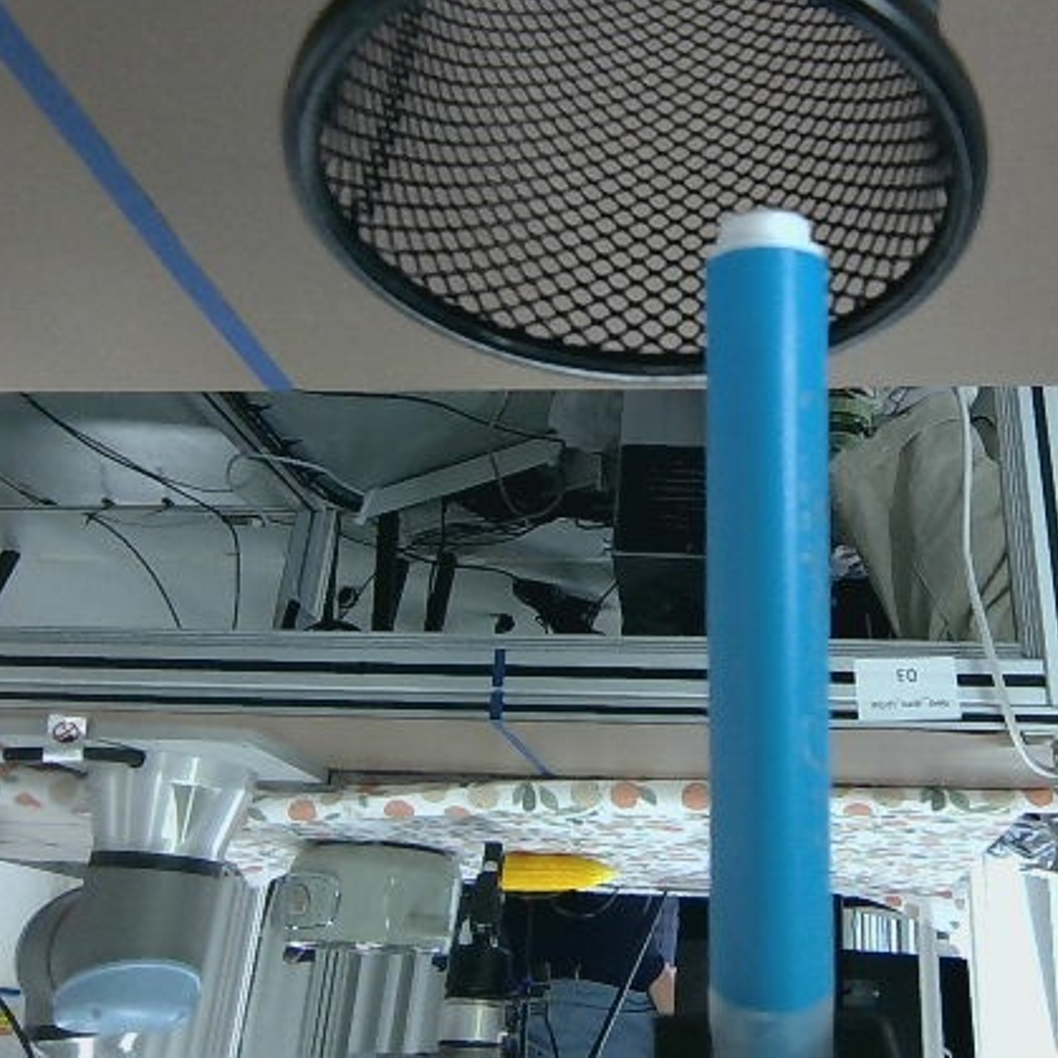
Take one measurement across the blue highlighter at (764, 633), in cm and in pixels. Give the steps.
Real span ~ 1.2 cm
Edges: (707, 634), (828, 633)
Span in pixels = sqrt((828 - 707)**2 + (634 - 633)**2) = 121 px
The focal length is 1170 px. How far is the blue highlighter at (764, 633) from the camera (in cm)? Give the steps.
Distance = focal length * real span / span in pixels = 1170 * 1.2 / 121 = 11.6 cm
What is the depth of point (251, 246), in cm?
41.6
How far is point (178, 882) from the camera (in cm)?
87.4
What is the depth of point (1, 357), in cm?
49.7
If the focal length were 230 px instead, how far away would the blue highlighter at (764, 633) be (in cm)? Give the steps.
Distance = focal length * real span / span in pixels = 230 * 1.2 / 121 = 2.3 cm
